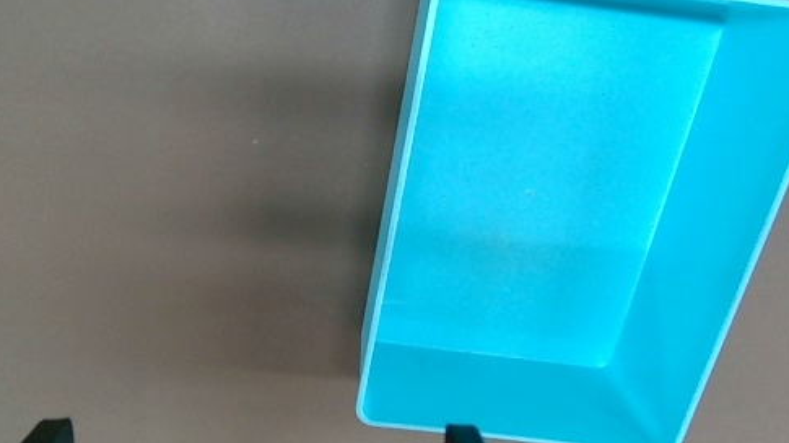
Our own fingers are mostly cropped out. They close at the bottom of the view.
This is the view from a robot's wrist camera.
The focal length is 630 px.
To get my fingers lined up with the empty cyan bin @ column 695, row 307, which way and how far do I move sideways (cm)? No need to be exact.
29 to the right
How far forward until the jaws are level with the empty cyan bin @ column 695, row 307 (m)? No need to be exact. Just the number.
0.28
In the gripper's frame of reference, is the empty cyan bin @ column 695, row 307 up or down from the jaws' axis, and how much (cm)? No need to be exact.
4 down
